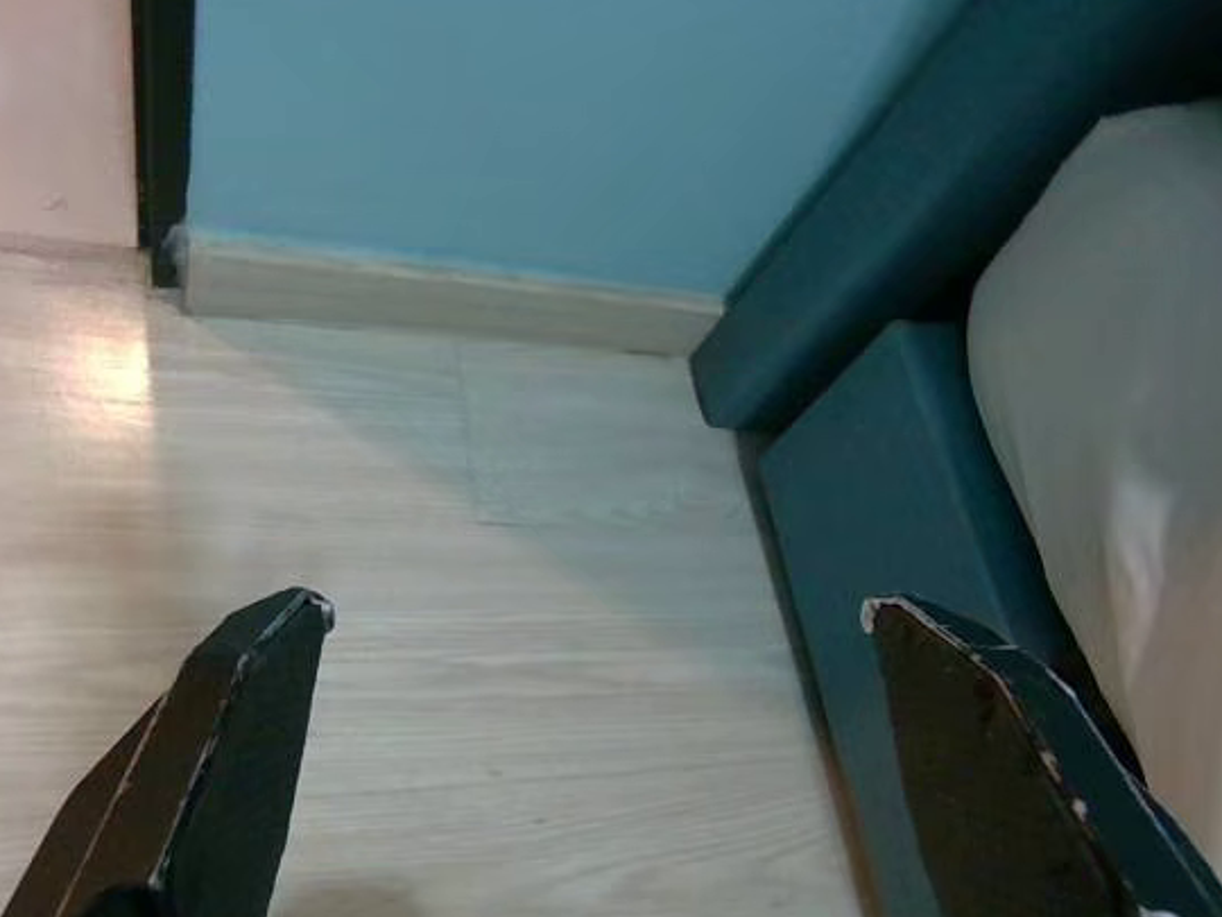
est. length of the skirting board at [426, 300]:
46 centimetres
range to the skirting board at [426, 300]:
76 centimetres
